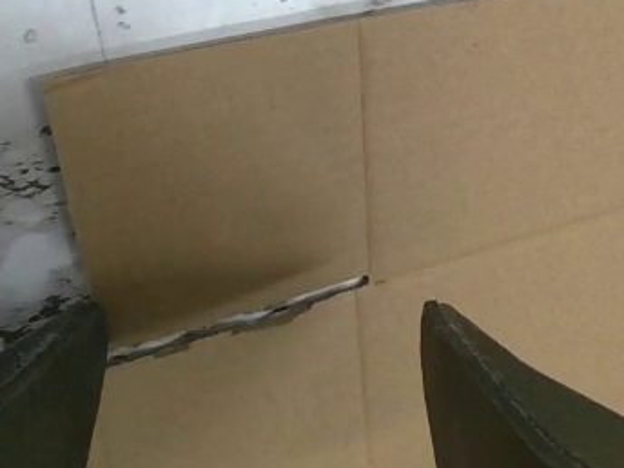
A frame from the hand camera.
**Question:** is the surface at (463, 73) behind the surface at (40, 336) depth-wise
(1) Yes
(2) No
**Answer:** 1

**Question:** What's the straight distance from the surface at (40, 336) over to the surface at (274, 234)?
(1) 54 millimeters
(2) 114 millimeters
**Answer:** 1

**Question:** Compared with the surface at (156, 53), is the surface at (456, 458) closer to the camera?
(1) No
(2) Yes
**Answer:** 2

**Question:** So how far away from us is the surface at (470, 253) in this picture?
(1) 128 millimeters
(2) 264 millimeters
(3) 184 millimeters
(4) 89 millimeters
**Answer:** 3

